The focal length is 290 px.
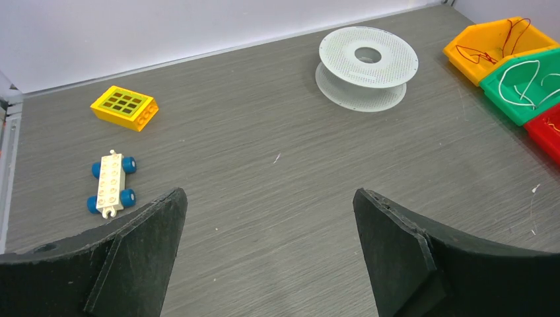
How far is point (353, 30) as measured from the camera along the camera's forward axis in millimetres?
619

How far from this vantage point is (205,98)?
1.922ft

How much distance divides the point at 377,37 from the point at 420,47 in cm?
16.7

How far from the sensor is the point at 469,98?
0.604 metres

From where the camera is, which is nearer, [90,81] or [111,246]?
[111,246]

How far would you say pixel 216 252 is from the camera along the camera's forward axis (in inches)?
16.23

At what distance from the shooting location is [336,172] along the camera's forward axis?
0.492 meters

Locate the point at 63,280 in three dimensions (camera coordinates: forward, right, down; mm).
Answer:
(60, -46, 26)

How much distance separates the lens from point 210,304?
0.374 meters

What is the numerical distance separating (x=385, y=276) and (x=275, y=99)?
20.14 inches

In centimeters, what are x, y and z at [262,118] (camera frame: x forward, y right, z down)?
(55.8, -3.4, -8.0)

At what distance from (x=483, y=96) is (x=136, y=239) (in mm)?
723

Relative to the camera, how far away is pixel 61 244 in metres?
0.079

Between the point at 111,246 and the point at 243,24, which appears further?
the point at 243,24

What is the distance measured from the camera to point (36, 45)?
543 mm

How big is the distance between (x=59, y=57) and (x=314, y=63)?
1.761 feet

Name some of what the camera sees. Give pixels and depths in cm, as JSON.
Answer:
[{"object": "orange bin", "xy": [462, 53], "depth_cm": 62.4}]

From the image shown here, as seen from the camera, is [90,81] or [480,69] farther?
[90,81]
